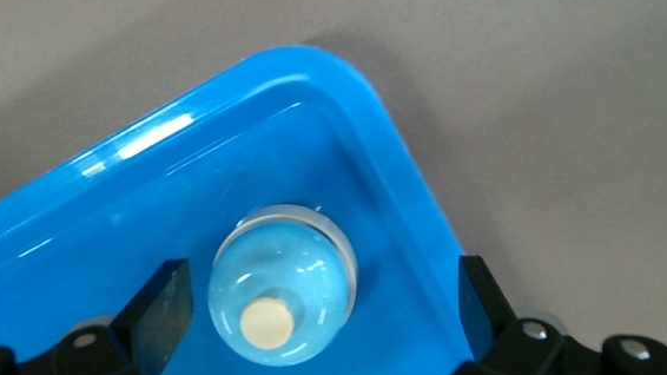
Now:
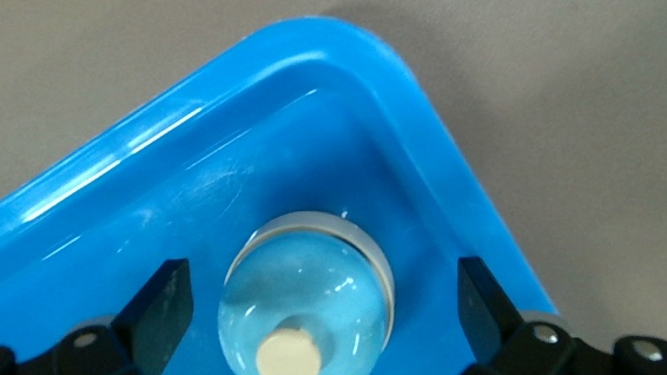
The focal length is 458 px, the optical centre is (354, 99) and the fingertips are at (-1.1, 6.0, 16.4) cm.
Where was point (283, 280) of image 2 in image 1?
[265, 259]
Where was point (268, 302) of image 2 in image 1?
[251, 277]
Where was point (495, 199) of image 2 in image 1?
[442, 202]
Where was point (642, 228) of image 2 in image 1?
[560, 227]
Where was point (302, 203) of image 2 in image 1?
[282, 197]
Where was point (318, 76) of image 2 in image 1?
[301, 92]
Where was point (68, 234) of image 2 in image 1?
[74, 220]
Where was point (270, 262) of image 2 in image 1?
[254, 245]
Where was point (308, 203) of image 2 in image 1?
[287, 197]
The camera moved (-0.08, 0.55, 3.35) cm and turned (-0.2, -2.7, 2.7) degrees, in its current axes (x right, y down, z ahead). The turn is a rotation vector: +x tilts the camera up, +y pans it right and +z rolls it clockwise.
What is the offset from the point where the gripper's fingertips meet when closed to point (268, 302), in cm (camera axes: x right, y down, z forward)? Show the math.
Match in image 1: (251, 277)
Lens distortion: small
Corrected for the turn = (251, 277) rotated by (0.2, 2.7, -2.7) degrees = (282, 278)
Disparity in y = 278 - 302 = -24 px
Pixels from centre = 278 - 99 = 179 px
Depth = (focal length × move down - pixels from centre × move ahead) / disparity = (458 × 0.55 - 179 × 3.35) / (-24) = (251.9 - 599.65) / (-24) = -347.75 / (-24) = 14.5 cm
Right of the camera = (x - centre x) × depth / focal length = (268 - 354) × 14.5 / 458 = -2.7 cm
Down from the camera = (y - centre y) × depth / focal length = (302 - 99) × 14.5 / 458 = 6.4 cm
Offset = (right, down, depth) - fingertips = (-2.7, 6.4, 14.5) - (-1.1, 6.0, 16.4) = (-1.6, 0.4, -1.9) cm
Would closing now pinch that exact spot? yes
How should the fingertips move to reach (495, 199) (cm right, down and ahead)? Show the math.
Match in image 1: (442, 202)
Lens distortion: small
Corrected for the turn = (442, 202) rotated by (0.2, 2.7, -2.7) degrees = (469, 197)
Disparity in x = 469 - 495 = -26 px
Pixels from centre = 469 - 354 = 115 px
Depth = (focal length × move right - pixels from centre × move ahead) / disparity = (458 × (-0.08) - 115 × 3.35) / (-26) = (-36.64 - 385.25) / (-26) = -421.89 / (-26) = 16.2 cm
Right of the camera = (x - centre x) × depth / focal length = (495 - 354) × 16.2 / 458 = 5.0 cm
Down from the camera = (y - centre y) × depth / focal length = (199 - 99) × 16.2 / 458 = 3.5 cm
Offset = (right, down, depth) - fingertips = (5.0, 3.5, 16.2) - (-1.1, 6.0, 16.4) = (6.1, -2.5, -0.2) cm
Would closing now pinch that exact spot? no
